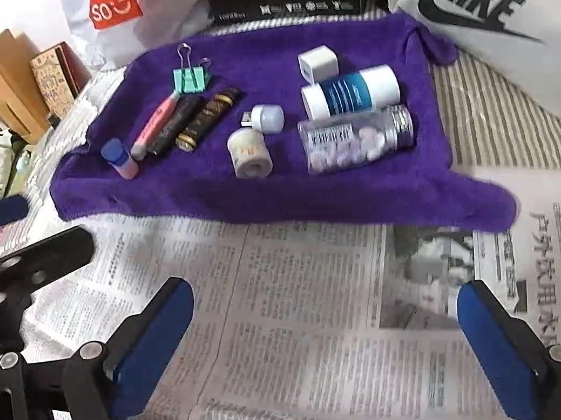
From one end to the other, the small jar at x=356, y=140 is roughly 0.079 m.
Given the small jar at x=356, y=140 and the pink pen at x=163, y=113, the farther one from the lens is the pink pen.
Width-wise, the small jar at x=356, y=140 comes in at 0.038 m.
The picture puts the teal binder clip at x=190, y=79 at a depth of 0.326 m.
The teal binder clip at x=190, y=79 lies at a distance from the pink pen at x=163, y=113 of about 0.051 m.
